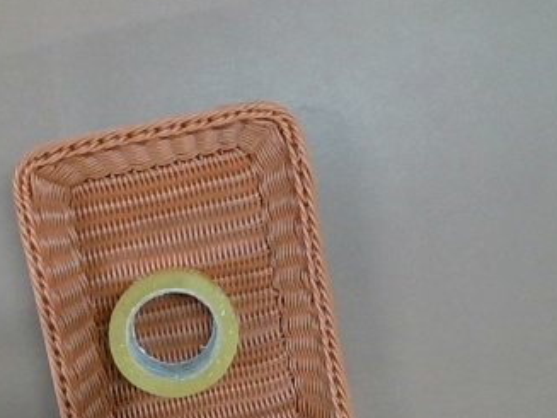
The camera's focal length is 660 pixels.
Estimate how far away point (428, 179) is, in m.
0.606
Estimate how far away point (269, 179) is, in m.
0.582
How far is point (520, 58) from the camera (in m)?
0.594
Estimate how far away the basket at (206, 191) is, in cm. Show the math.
Real size ≈ 24.3 cm
Edge pixels: (49, 346), (329, 289)
Apparent size = sqrt((329 - 49)^2 + (346 - 289)^2) = 286 px
Distance from the camera = focal length * real size / apparent size = 660 * 24.3 / 286 = 56.1 cm
